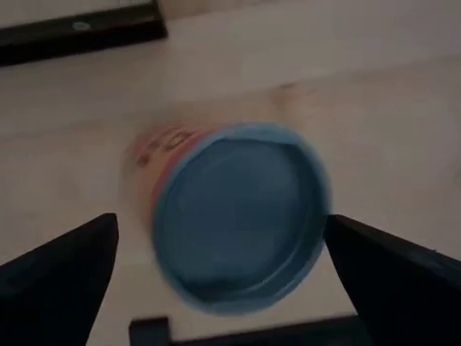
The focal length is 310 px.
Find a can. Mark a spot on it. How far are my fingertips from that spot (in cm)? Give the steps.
Where the fingertips would meet: at (227, 230), depth: about 11.0 cm
Can: at (240, 216), depth: about 11.4 cm
Ahead = object depth - fingertip depth = 11.4 - 11.0 = 0.4 cm
Right of the fingertips: about 0.5 cm
Down from the fingertips: about -0.4 cm
Straight-line distance = sqrt(ahead^2 + right^2 + down^2) = sqrt(0.4^2 + 0.5^2 + (-0.4)^2) = 0.8 cm
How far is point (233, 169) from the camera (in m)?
0.110
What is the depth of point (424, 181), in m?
0.193
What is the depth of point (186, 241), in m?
0.115
